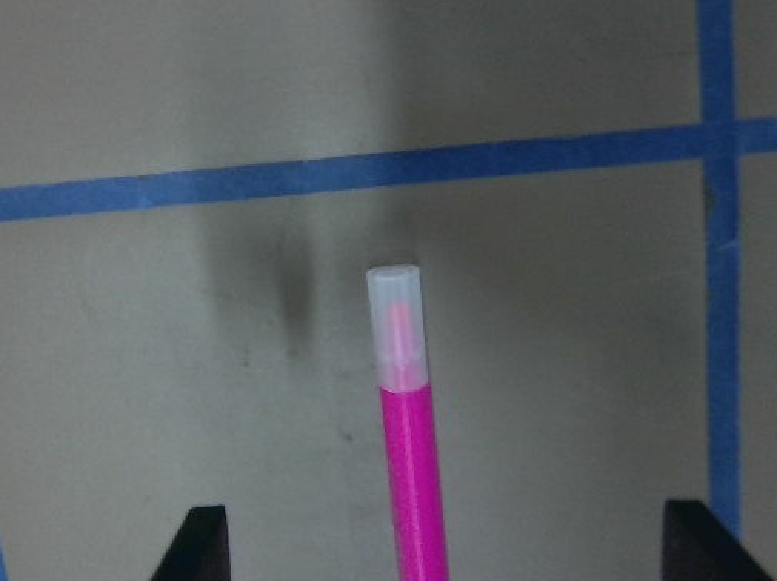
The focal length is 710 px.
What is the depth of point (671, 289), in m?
0.216
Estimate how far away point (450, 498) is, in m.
0.231
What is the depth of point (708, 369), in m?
0.221
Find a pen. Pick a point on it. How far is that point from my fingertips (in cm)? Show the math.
Where the fingertips would meet: pixel (441, 519), depth ≈ 16.0 cm
Pen: pixel (411, 507), depth ≈ 22.1 cm
Forward = object depth − fingertip depth = 22.1 − 16.0 = 6.1 cm
Right of the fingertips ≈ -0.4 cm
Down from the fingertips ≈ 1.8 cm
Total distance = √(forward² + right² + down²) = √(6.1² + (-0.4)² + 1.8²) = 6.4 cm
